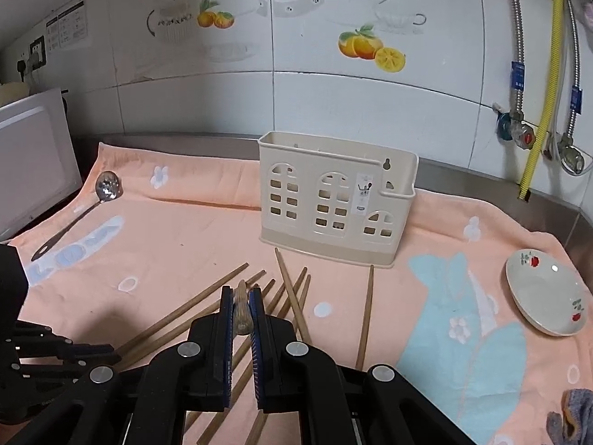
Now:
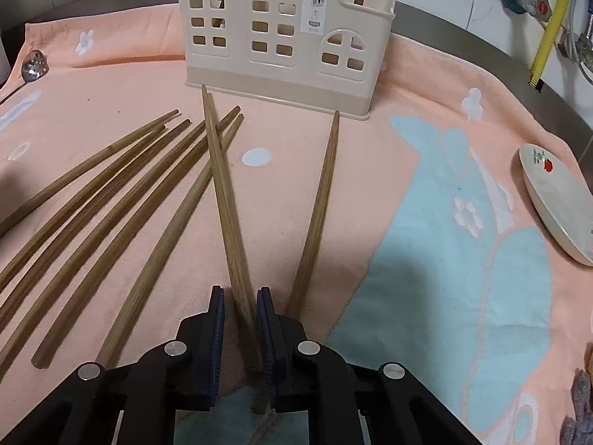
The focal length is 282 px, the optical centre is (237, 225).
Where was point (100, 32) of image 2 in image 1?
[175, 170]
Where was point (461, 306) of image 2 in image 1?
[449, 389]
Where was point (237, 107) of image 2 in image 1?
[305, 268]
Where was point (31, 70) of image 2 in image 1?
[105, 189]
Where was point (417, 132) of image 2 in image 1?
[428, 269]
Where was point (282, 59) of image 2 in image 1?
[336, 231]
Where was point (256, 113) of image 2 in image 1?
[316, 269]
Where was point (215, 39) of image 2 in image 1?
[289, 213]
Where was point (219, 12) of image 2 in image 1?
[293, 193]
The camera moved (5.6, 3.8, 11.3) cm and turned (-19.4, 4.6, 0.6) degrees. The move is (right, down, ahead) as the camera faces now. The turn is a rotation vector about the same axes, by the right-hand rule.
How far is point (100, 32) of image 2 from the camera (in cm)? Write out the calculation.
Same point in image 1: (175, 170)
Lens distortion: too large to triangulate
Estimated depth ~ 31.6 cm
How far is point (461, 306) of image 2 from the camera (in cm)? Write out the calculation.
Same point in image 1: (449, 389)
Lens distortion: too large to triangulate
Estimated depth ~ 12.0 cm
